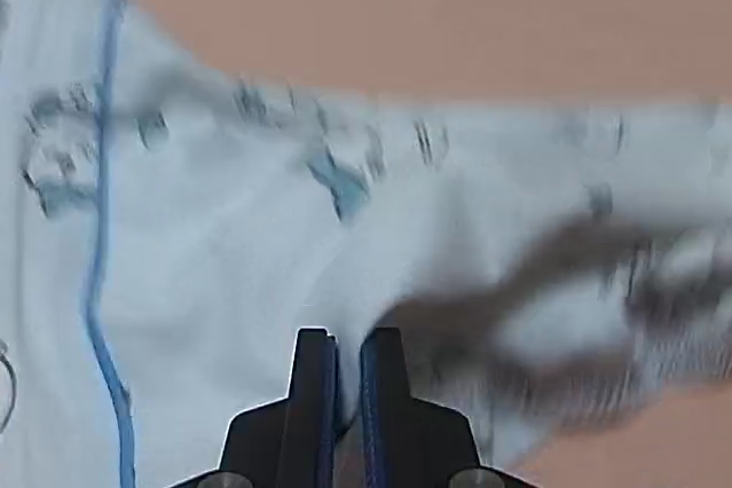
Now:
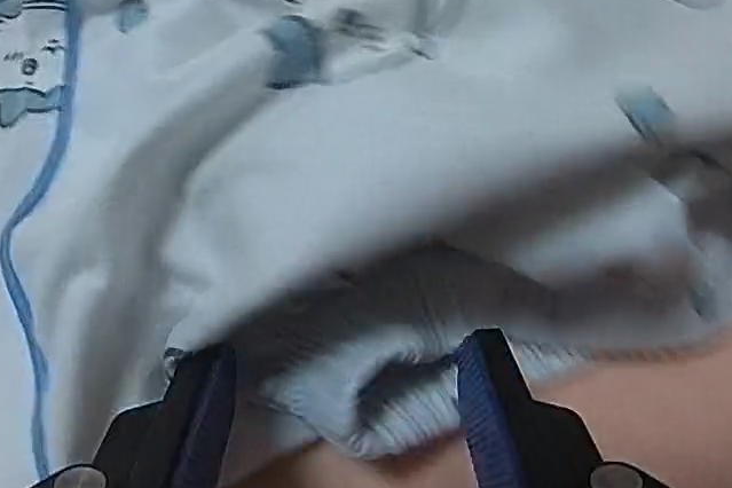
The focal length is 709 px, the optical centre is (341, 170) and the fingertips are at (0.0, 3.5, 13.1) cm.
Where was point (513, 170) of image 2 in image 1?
[483, 270]
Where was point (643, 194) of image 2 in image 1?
[588, 287]
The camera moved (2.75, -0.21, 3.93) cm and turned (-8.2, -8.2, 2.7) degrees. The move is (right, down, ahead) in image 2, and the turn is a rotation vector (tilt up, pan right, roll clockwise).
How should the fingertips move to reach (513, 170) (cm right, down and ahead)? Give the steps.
Same point in image 1: (483, 270)
Lens distortion: small
Corrected for the turn = (483, 270) rotated by (8.2, 8.2, -2.7) degrees = (593, 160)
Disparity in x = 593 - 513 = 80 px
Pixels from centre = 593 - 341 = 252 px
Depth = (focal length · move right - pixels from centre · move ahead) / disparity = (709 · 2.75 - 252 · 3.93) / 80 = (1949.75 - 990.36) / 80 = 959.39 / 80 = 12.0 cm
Right of the camera = (x - centre x) · depth / focal length = (513 - 341) · 12.0 / 709 = 2.9 cm
Down from the camera = (y - centre y) · depth / focal length = (170 - 170) · 12.0 / 709 = 0.0 cm
From the fingertips = (right, down, depth) - fingertips = (2.9, 0.0, 12.0) - (0.0, 3.5, 13.1) = (2.9, -3.5, -1.1) cm
Between the fingers? no
